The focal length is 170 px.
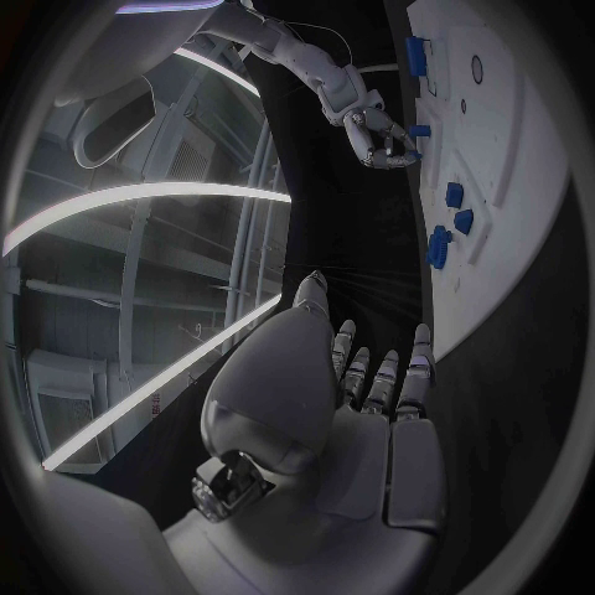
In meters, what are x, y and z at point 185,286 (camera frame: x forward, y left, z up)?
(1.845, 1.452, 0.114)

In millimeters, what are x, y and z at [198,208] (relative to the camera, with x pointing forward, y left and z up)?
(1896, 1350, 956)

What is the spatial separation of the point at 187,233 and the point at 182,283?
1.678 feet

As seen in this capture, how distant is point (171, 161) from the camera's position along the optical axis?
1.54 metres

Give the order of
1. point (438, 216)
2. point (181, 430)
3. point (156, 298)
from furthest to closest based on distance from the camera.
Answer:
point (156, 298), point (181, 430), point (438, 216)

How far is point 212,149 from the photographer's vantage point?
6.420 feet

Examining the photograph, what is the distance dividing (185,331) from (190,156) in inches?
76.54

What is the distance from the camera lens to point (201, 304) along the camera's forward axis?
79.69 inches

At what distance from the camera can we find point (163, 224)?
1.55 meters

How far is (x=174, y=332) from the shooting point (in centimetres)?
185.8

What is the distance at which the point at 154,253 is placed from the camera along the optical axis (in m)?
1.43

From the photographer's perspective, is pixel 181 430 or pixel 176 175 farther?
pixel 176 175

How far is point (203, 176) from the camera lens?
192.1cm

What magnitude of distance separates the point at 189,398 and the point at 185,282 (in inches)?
58.77

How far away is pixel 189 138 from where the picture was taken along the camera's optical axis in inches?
65.07

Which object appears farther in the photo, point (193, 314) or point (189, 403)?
point (193, 314)

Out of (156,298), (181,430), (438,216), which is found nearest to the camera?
(438,216)

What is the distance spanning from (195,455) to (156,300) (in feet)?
5.64

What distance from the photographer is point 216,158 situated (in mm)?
2026

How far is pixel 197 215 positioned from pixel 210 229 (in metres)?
0.24

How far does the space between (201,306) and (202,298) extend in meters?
0.10

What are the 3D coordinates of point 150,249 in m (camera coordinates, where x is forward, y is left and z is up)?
(1.391, 1.643, 0.427)
